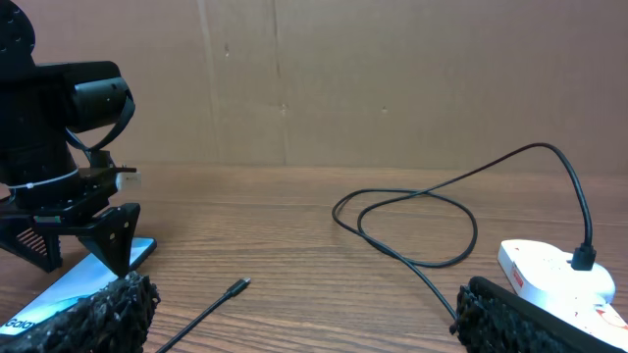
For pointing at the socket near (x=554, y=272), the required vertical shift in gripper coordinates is down.
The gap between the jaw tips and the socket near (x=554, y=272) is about 11.1in.
